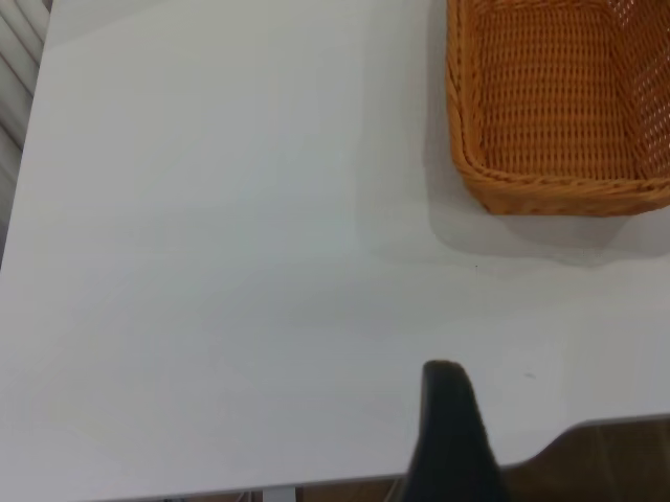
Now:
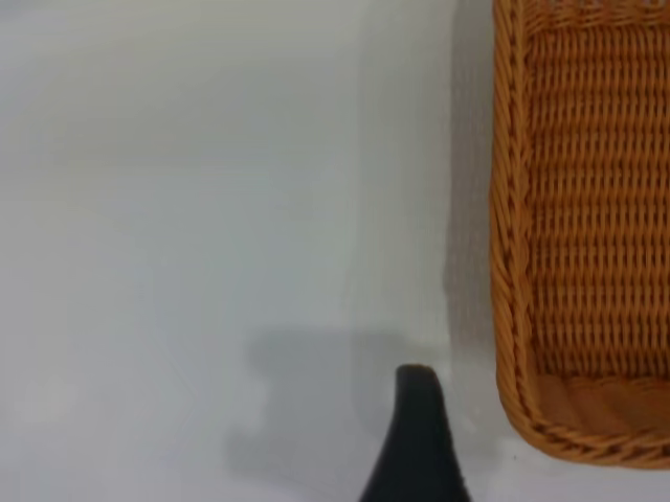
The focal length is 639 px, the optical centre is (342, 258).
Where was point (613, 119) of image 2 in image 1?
[537, 56]
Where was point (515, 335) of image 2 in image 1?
[462, 128]
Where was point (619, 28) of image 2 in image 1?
[538, 8]
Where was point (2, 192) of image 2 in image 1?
[115, 110]
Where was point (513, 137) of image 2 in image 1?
[459, 27]
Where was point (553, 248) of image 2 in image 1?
[498, 130]
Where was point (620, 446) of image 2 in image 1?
[532, 180]
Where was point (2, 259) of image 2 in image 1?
[110, 149]
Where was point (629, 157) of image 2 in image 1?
[548, 76]
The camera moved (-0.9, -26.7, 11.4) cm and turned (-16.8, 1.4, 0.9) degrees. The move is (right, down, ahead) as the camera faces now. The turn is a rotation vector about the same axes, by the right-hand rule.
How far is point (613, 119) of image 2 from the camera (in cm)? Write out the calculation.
Same point in image 1: (537, 56)
Lens distortion: small
Without the rotation = (537, 56) rotated by (16.8, -1.4, -0.9) degrees = (543, -179)
Shift in y = -179 − 119 = -298 px
Pixels from centre = -179 − 258 = -437 px
Depth = (focal length × move down − pixels from centre × move ahead) ÷ shift = (639 × (-26.7) − (-437) × 11.4) ÷ (-298) = (-17061.3 − (-4981.8)) ÷ (-298) = -12079.5 ÷ (-298) = 40.5 cm
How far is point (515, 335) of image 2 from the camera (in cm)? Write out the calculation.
Same point in image 1: (462, 128)
Lens distortion: small
Without the rotation = (462, 128) rotated by (16.8, -1.4, -0.9) degrees = (455, -87)
Shift in y = -87 − 335 = -422 px
Pixels from centre = -87 − 258 = -345 px
Depth = (focal length × move down − pixels from centre × move ahead) ÷ shift = (639 × (-26.7) − (-345) × 11.4) ÷ (-422) = (-17061.3 − (-3933)) ÷ (-422) = -13128.3 ÷ (-422) = 31.1 cm
